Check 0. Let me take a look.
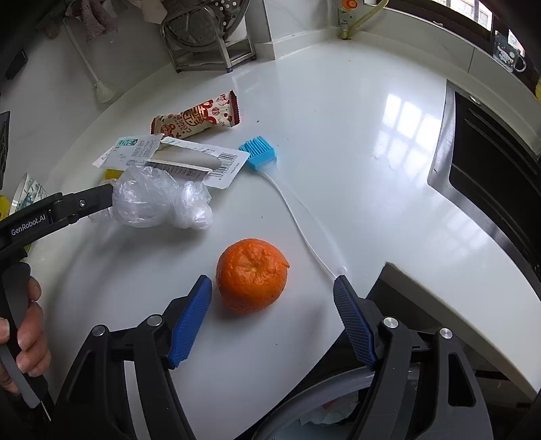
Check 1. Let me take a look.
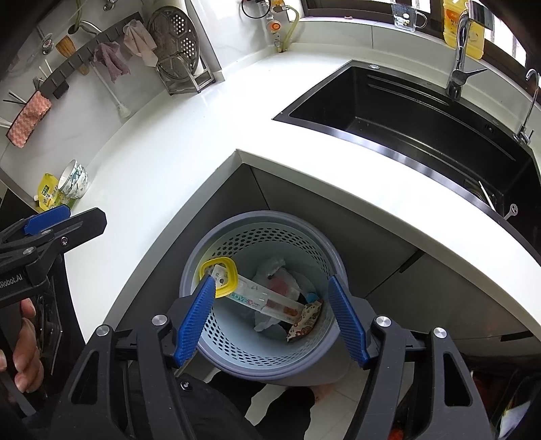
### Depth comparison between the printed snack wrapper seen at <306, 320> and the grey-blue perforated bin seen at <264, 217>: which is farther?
Between the grey-blue perforated bin seen at <264, 217> and the printed snack wrapper seen at <306, 320>, the one that lies farther from the camera is the printed snack wrapper.

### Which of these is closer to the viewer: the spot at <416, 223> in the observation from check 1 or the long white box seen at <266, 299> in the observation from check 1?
Of the spot at <416, 223> in the observation from check 1 and the long white box seen at <266, 299> in the observation from check 1, nearest the camera position is the spot at <416, 223> in the observation from check 1.

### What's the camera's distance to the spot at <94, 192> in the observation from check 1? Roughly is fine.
The camera sees the spot at <94, 192> in the observation from check 1 at a depth of 456 millimetres.

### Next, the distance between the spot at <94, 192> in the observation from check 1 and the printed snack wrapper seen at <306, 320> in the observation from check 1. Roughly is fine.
From the spot at <94, 192> in the observation from check 1 to the printed snack wrapper seen at <306, 320> in the observation from check 1 it is 690 millimetres.

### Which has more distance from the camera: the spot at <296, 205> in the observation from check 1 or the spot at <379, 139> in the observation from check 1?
Of the pair the spot at <379, 139> in the observation from check 1 and the spot at <296, 205> in the observation from check 1, the one farther out is the spot at <379, 139> in the observation from check 1.

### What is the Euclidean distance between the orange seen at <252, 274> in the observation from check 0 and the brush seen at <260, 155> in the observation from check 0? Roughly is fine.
The straight-line distance between the orange seen at <252, 274> in the observation from check 0 and the brush seen at <260, 155> in the observation from check 0 is 117 millimetres.

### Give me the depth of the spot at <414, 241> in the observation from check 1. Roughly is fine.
From where the picture was taken, the spot at <414, 241> in the observation from check 1 is about 227 millimetres away.

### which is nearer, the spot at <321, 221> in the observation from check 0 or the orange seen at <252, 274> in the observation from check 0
Of the spot at <321, 221> in the observation from check 0 and the orange seen at <252, 274> in the observation from check 0, the one in front from the camera's view is the orange seen at <252, 274> in the observation from check 0.

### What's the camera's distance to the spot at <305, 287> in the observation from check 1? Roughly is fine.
From the lens, the spot at <305, 287> in the observation from check 1 is about 495 millimetres away.

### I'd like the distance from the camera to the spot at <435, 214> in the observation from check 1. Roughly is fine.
Measured from the camera, the spot at <435, 214> in the observation from check 1 is 208 millimetres away.

